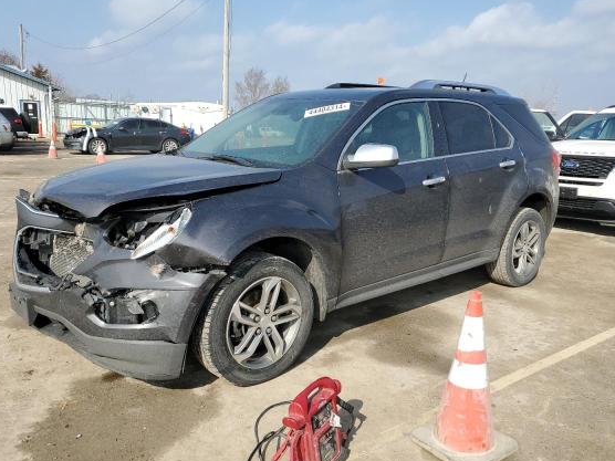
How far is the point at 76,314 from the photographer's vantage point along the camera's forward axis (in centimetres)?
296

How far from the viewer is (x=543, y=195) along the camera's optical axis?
207 inches

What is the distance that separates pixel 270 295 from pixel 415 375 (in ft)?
3.54

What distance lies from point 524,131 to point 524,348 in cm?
219

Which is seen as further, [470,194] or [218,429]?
[470,194]

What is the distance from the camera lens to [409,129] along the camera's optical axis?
4158 millimetres

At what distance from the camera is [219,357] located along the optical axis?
307cm

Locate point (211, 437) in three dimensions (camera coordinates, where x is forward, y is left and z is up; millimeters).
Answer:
(2842, 482, -1045)

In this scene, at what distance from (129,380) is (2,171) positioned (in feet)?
42.1

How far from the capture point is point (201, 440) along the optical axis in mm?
2816

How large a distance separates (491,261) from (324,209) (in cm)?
223

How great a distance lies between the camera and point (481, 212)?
4.61 m

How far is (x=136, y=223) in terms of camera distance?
9.87 feet

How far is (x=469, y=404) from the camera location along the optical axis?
2.65 meters

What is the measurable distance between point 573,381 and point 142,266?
2.69 metres

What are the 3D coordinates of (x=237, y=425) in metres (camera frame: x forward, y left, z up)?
(2.94, 0.37, -1.02)

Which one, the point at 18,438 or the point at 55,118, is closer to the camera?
the point at 18,438

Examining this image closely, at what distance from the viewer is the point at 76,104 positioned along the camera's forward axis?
34742 mm

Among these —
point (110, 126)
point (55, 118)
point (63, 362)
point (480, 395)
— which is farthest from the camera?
point (55, 118)

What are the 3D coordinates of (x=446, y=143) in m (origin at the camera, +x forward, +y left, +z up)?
(4.36, -1.10, 0.69)

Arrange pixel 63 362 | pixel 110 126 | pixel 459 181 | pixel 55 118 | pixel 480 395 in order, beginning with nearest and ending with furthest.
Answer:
pixel 480 395 → pixel 63 362 → pixel 459 181 → pixel 110 126 → pixel 55 118

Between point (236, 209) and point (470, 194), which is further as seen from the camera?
point (470, 194)

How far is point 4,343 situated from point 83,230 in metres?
1.33
